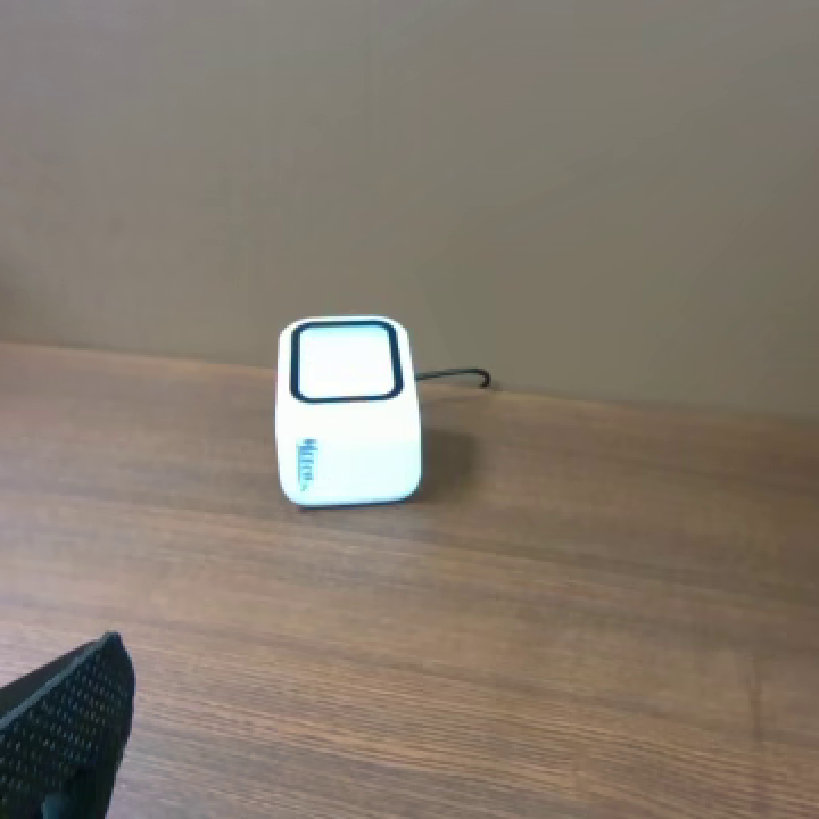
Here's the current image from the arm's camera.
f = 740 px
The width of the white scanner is 9 cm.
